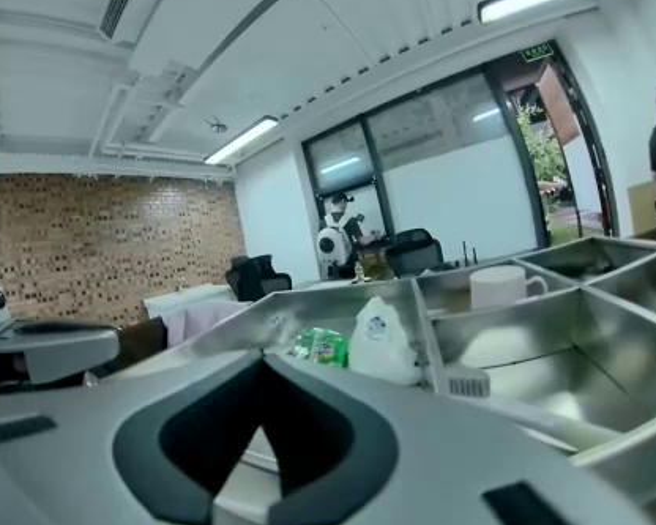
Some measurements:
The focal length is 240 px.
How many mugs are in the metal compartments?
Just one.
The spot at (385, 341) closer than pixel (412, 226)? True or false?
True
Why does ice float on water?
Ice floats because it is less dense than liquid water.
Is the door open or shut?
The door is open.
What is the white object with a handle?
It is a mug.
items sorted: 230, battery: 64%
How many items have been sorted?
230 items have been sorted.
